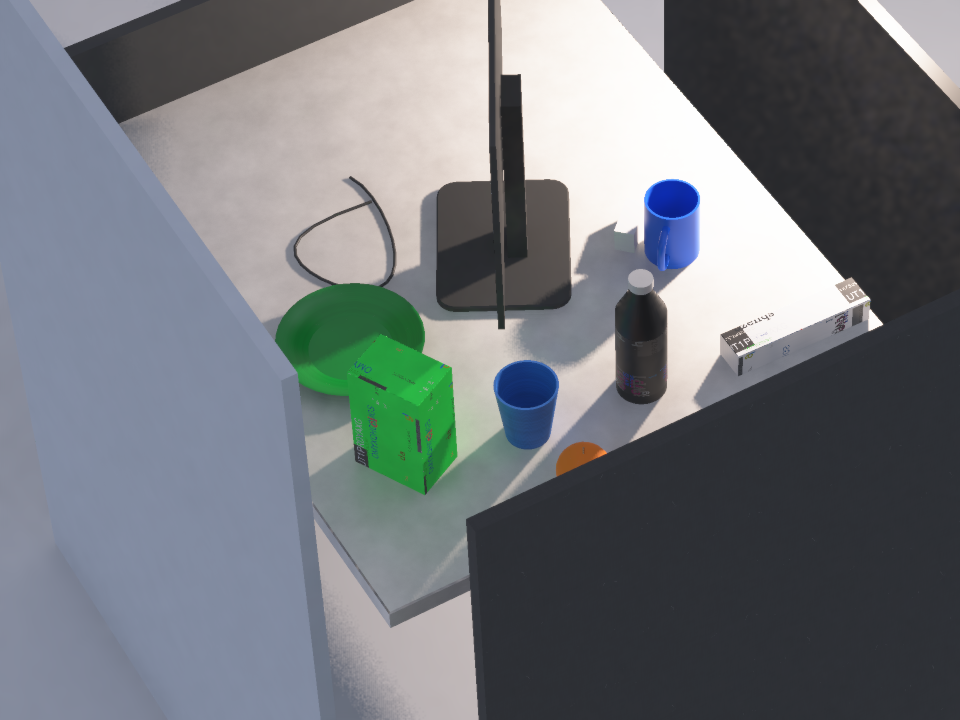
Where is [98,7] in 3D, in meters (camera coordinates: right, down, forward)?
(-0.631, -0.583, 6.273)

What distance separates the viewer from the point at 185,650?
502.1 centimetres

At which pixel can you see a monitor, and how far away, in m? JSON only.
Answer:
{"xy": [524, 217], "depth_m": 4.733}

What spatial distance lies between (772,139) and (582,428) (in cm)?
81.7

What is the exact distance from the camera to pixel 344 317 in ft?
15.552

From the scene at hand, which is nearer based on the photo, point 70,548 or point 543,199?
point 543,199

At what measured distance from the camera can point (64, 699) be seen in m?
5.345

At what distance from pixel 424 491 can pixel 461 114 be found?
64.4 cm

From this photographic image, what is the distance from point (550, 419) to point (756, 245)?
0.416m

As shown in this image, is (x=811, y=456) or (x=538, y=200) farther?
(x=538, y=200)

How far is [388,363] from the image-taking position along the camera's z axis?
14.672ft

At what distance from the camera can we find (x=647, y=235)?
476.0 cm

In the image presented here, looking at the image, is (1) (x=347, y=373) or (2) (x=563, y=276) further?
(2) (x=563, y=276)

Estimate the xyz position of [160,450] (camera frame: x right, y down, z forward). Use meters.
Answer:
(-0.394, 0.112, 4.675)

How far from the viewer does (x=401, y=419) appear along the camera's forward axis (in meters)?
4.467

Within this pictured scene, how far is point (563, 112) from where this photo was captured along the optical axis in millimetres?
4969

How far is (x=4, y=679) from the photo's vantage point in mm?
5372

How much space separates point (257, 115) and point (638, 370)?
2.333 ft
